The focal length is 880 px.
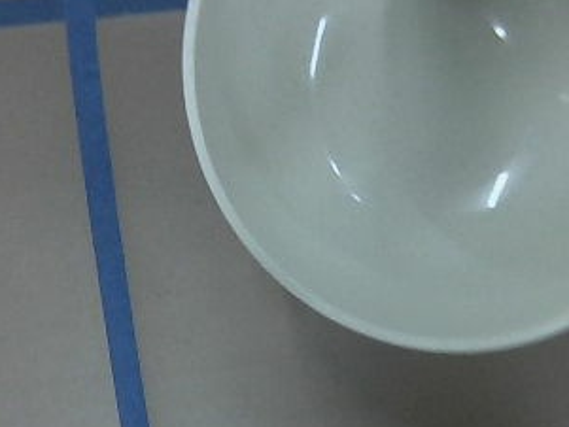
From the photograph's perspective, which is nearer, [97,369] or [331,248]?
[331,248]

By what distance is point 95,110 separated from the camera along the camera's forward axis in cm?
31.4

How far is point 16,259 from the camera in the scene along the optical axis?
1.042 ft

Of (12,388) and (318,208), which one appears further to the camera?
(12,388)

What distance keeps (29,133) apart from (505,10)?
0.561ft

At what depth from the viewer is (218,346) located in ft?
1.039

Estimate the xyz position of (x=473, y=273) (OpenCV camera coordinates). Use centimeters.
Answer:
(6.2, 1.9, 28.4)

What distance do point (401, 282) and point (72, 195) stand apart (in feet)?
0.397

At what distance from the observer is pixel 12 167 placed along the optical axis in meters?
0.316

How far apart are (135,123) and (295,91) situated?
0.057 m

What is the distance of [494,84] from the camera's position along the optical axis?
31.1 centimetres

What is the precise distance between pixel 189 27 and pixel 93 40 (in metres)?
0.086

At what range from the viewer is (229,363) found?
1.040ft

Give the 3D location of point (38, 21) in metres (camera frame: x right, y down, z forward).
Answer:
(-0.083, -0.065, 0.314)

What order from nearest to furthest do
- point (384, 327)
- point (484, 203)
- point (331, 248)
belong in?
point (384, 327)
point (331, 248)
point (484, 203)

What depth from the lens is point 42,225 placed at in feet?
1.040

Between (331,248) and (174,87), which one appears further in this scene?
(174,87)

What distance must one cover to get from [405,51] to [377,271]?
82 mm

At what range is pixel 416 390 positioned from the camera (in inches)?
12.39

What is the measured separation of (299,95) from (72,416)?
141mm

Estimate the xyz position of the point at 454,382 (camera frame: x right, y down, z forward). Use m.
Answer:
(0.062, 0.062, 0.314)

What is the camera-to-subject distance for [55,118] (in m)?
0.315

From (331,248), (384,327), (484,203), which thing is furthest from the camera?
(484,203)
